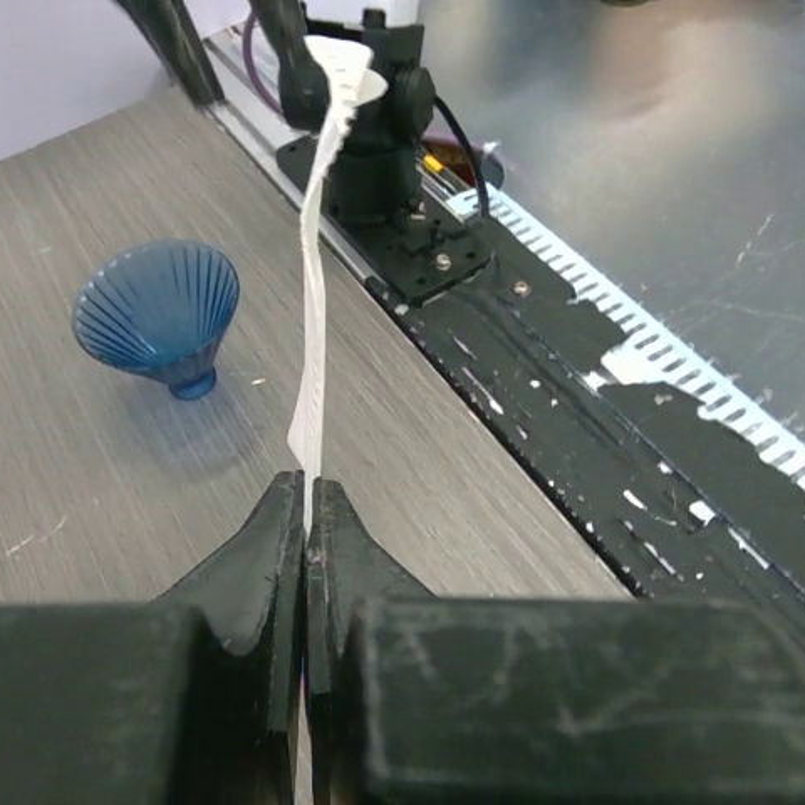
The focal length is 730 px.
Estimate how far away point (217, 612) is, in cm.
7.9
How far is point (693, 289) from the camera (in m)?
0.458
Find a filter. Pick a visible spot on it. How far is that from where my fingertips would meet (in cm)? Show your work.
Where the fingertips would meet: pixel (306, 494), depth ~ 14.9 cm
Filter: pixel (158, 302), depth ~ 44.5 cm
Forward = object depth - fingertip depth = 44.5 - 14.9 = 29.6 cm
Right of the fingertips ~ -9.5 cm
Down from the fingertips ~ -8.2 cm
Straight-line distance = sqrt(forward**2 + right**2 + down**2) = sqrt(29.6**2 + (-9.5)**2 + (-8.2)**2) = 32.2 cm
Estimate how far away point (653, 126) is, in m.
0.550
